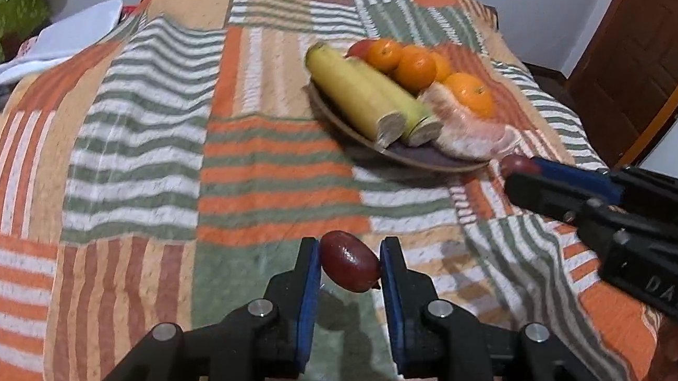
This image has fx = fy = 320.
Based on the photo, the length of the reddish fruit at (347, 259) is estimated at 0.03m.
The width of the reddish fruit at (347, 259) is 0.02m.
A straight line from the plate at (399, 156) to the striped blanket at (158, 172) would be 0.18m long.
